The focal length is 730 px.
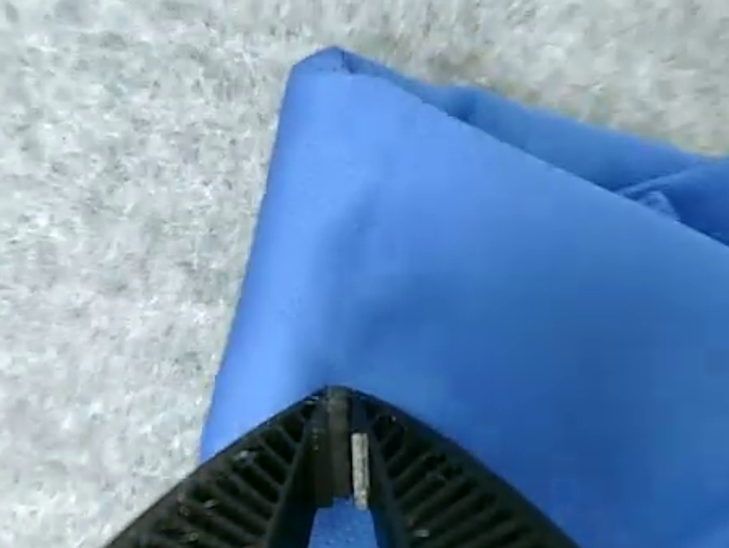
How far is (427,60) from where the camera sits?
0.483 ft

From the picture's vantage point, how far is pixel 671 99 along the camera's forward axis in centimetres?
15.3

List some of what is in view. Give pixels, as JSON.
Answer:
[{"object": "blue cloth", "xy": [558, 316]}]

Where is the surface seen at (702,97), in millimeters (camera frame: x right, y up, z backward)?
(71, 37, -154)

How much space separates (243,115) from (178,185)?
0.062ft

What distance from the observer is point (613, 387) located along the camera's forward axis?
135mm

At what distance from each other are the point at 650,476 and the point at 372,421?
0.181ft

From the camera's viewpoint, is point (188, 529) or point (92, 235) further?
point (92, 235)

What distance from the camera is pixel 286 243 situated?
0.13 m

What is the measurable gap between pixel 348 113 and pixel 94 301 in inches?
2.59

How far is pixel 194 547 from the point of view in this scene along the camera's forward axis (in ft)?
0.30

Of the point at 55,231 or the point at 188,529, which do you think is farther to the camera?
the point at 55,231

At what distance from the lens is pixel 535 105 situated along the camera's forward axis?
15.1 centimetres

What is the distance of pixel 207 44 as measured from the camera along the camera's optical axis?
0.465 feet

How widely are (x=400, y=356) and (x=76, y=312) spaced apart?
0.07m

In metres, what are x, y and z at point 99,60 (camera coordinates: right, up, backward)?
(-0.050, 0.040, -0.140)

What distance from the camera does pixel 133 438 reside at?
6.23 inches
